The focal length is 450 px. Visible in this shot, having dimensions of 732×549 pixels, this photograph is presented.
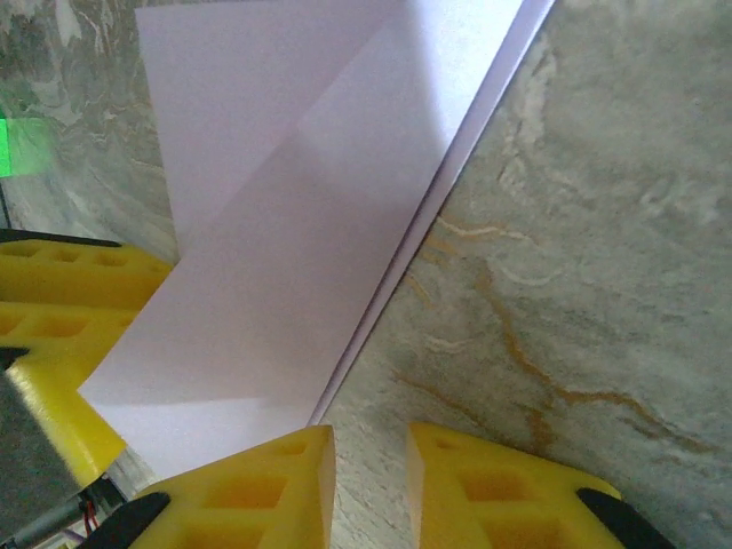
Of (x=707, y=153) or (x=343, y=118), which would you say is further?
(x=343, y=118)

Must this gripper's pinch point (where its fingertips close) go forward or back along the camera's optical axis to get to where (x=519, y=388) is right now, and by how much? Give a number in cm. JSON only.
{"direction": "back", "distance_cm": 2.1}

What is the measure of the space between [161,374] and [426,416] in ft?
0.19

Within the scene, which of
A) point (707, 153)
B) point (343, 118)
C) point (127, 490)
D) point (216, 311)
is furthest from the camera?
point (127, 490)

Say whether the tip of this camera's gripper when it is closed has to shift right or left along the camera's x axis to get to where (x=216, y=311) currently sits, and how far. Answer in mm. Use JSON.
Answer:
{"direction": "left", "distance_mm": 35}

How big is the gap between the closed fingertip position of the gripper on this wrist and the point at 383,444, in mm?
8

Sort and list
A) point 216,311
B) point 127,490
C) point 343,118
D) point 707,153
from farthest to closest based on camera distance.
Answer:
1. point 127,490
2. point 216,311
3. point 343,118
4. point 707,153

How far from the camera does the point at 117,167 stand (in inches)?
6.32

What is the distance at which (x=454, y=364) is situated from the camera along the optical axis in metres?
0.08

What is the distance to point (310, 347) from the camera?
0.10m

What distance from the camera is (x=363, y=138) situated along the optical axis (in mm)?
78

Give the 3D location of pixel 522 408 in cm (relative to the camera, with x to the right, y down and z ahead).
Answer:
(2.5, 2.2, 7.3)

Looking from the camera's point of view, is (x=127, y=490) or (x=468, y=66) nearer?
(x=468, y=66)

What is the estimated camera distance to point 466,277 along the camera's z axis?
0.07 m

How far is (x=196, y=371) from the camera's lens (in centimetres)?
10.3

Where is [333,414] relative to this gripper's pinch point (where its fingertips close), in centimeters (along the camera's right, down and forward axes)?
(-1.0, -0.1, 1.8)

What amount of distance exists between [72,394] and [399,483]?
0.07 metres

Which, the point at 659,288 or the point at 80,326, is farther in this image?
the point at 80,326

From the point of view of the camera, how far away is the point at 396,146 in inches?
2.91

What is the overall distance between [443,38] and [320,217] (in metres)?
0.04

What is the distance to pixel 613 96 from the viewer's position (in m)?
0.05

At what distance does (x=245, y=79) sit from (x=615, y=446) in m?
0.10

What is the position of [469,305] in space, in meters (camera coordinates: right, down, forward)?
(0.017, 0.005, 0.074)

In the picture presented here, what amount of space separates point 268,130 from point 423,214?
0.139 ft

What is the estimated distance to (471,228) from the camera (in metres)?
0.07

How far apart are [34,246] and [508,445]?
14.4 cm

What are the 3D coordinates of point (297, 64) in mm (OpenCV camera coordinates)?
(-13, -40, 84)
